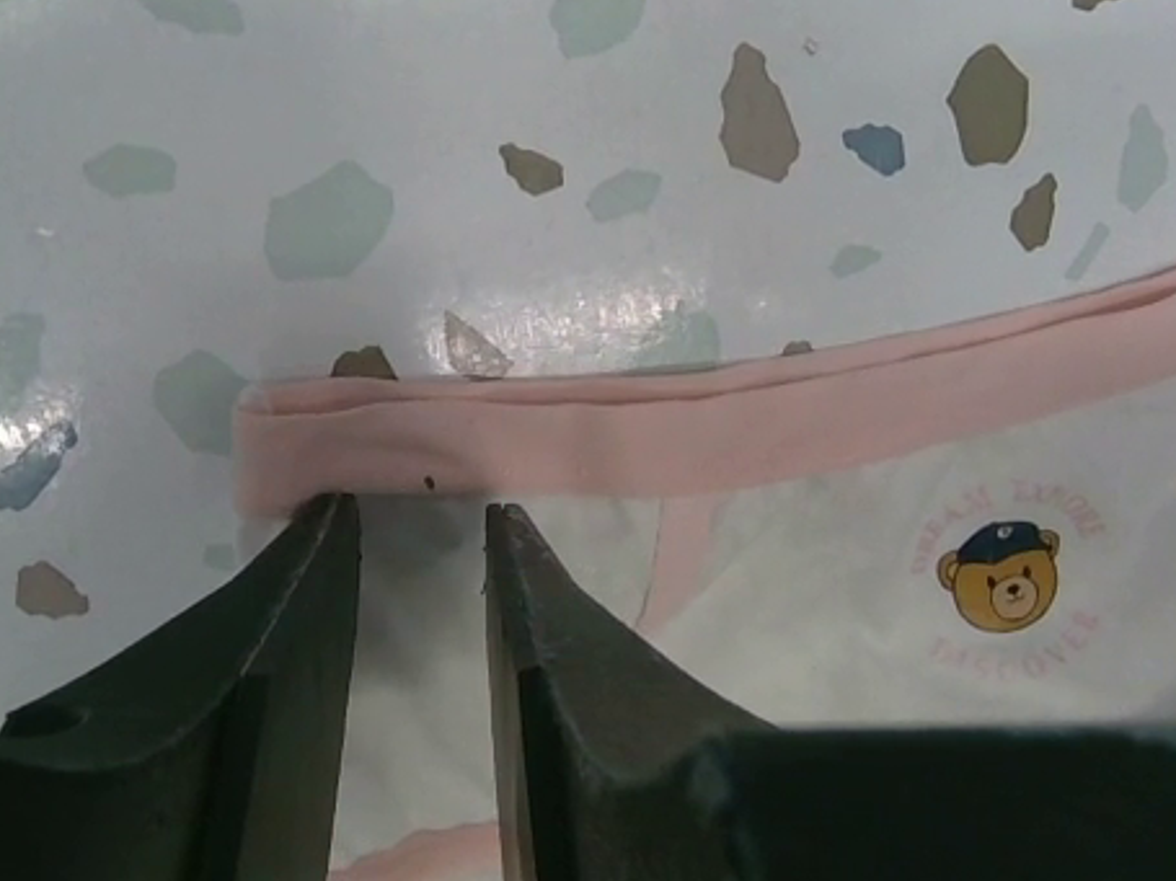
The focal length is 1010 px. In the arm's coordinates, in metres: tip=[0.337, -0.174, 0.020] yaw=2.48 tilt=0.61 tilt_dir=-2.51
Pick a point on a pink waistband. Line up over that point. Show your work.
Pink waistband: at (774, 419)
Spot straight below the gripper: (413, 502)
Offset right in the image ≈ 0.060 m
Offset up in the image ≈ 0.010 m
Image right, in the arm's axes = (cos(yaw), sin(yaw)) = (cos(2.48), sin(2.48)) = (-0.789, 0.614)
Image up, in the arm's axes = (-sin(yaw), cos(yaw)) = (-0.614, -0.789)
Move = offset right · image right + offset up · image up = 0.060 · (-0.789, 0.614) + 0.010 · (-0.614, -0.789) = (-0.053, 0.029) m
Target = tip + move = (0.337, -0.174) + (-0.053, 0.029) = (0.284, -0.145) m
Distance to move = √((-0.053)² + 0.029²) = 0.060 m
Lined up before the move (within 0.02 m)? 0.060 ≥ 0.02, so no
